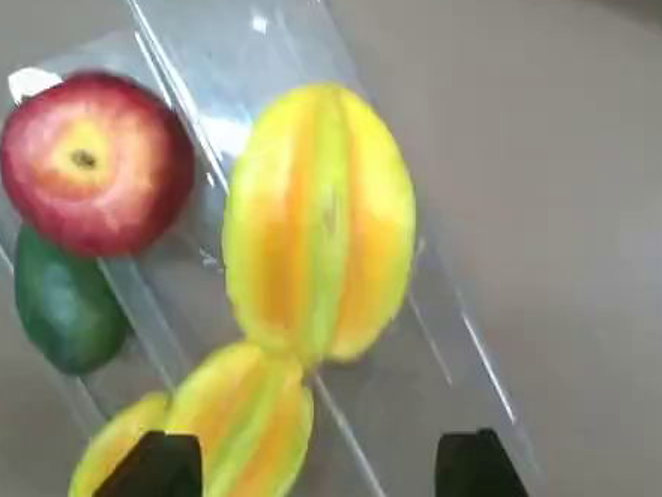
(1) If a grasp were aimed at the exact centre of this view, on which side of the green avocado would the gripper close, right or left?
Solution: right
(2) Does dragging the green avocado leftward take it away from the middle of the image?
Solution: yes
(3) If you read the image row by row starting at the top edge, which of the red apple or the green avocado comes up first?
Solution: the red apple
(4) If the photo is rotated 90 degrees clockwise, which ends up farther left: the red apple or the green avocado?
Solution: the green avocado
